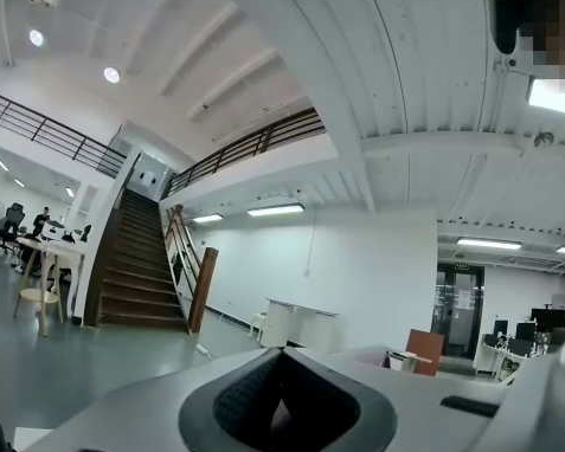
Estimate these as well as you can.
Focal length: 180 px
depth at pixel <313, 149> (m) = 2.15
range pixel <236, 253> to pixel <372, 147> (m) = 3.46
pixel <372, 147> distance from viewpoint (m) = 1.74
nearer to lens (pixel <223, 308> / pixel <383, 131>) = pixel <383, 131>
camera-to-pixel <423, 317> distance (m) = 1.80
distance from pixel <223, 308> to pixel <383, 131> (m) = 4.23
